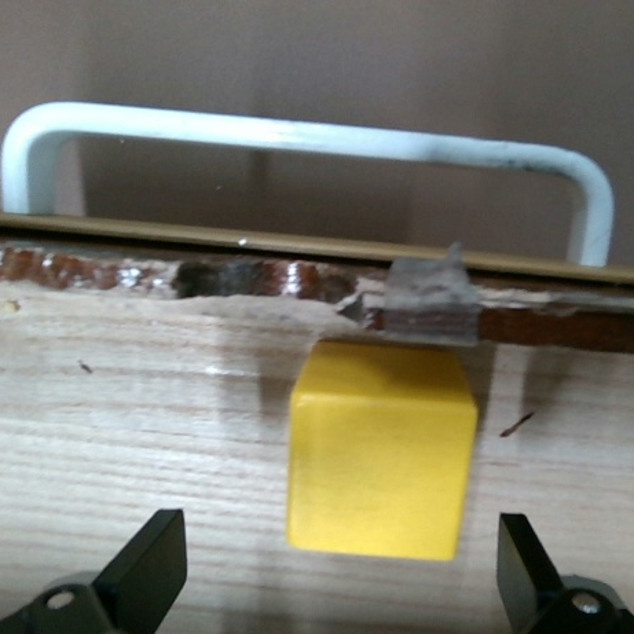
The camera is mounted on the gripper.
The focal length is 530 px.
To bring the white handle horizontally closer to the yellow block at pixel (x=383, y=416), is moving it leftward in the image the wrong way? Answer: yes
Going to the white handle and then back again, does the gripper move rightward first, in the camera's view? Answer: no
